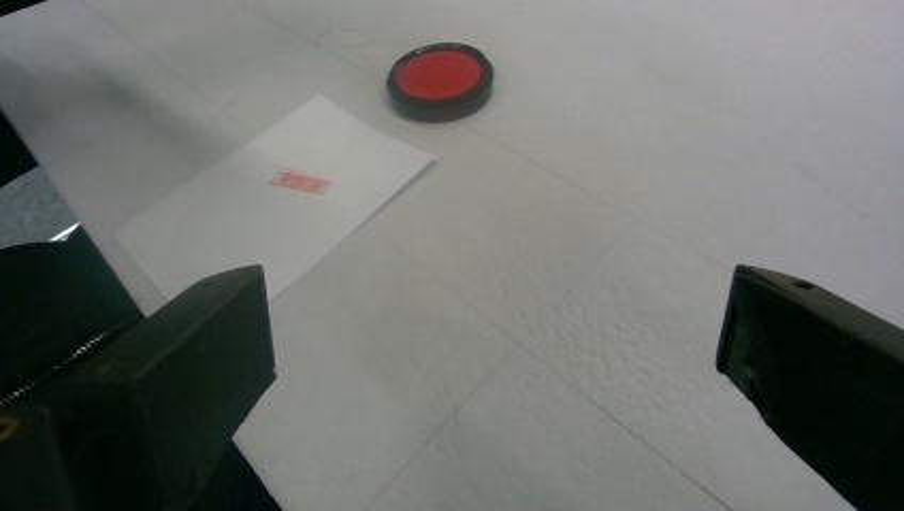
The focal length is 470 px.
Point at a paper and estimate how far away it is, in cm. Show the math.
Position in the image: (273, 207)
Endpoints: (159, 288), (384, 137)
Size in the image = √((384 − 159)² + (288 − 137)²) = 271 px
Actual size ≈ 14.7 cm
Distance from the camera = focal length × actual size ÷ size in the image = 470 × 14.7 ÷ 271 = 25.5 cm
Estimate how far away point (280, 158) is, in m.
0.280
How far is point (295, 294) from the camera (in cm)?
22.2
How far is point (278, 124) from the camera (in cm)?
30.0
